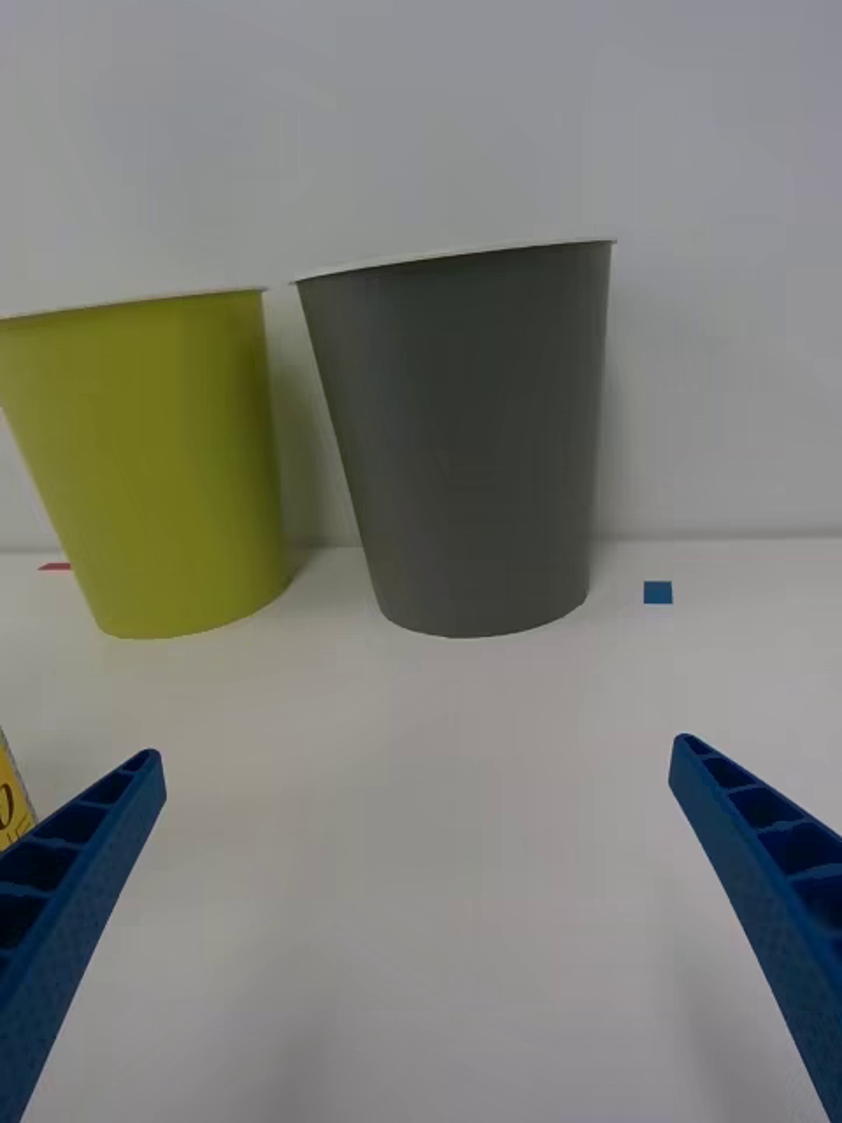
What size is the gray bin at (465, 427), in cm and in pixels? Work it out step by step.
True span ≈ 22.8 cm
Edges: (453, 254), (502, 632)
Apparent span = √((502 - 453)² + (632 - 254)²) = 381 px
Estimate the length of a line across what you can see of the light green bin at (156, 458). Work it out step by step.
True span ≈ 22.7 cm
Edges: (126, 303), (159, 635)
Apparent span = √((159 - 126)² + (635 - 303)²) = 334 px
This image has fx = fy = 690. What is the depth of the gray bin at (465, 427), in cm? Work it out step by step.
Depth = focal length × true span / apparent span = 690 × 22.8 / 381 = 41.3 cm
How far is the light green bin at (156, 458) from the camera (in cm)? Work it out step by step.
Depth = focal length × true span / apparent span = 690 × 22.7 / 334 = 46.9 cm
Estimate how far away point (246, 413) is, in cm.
48.5
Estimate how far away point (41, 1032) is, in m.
0.089
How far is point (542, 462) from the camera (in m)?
0.409
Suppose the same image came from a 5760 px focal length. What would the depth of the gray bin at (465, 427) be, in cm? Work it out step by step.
Depth = focal length × true span / apparent span = 5760 × 22.8 / 381 = 344.7 cm
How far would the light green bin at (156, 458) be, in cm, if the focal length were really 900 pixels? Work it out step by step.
Depth = focal length × true span / apparent span = 900 × 22.7 / 334 = 61.2 cm
